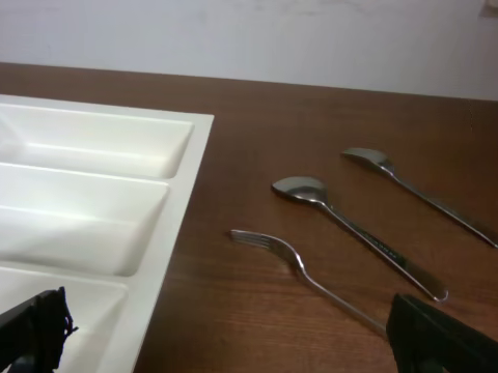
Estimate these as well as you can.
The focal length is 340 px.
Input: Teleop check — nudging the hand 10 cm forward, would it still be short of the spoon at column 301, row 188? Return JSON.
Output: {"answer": true}
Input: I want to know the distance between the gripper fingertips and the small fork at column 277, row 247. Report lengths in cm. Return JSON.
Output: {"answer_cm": 21.7}
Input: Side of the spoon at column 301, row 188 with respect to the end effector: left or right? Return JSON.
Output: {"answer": "right"}
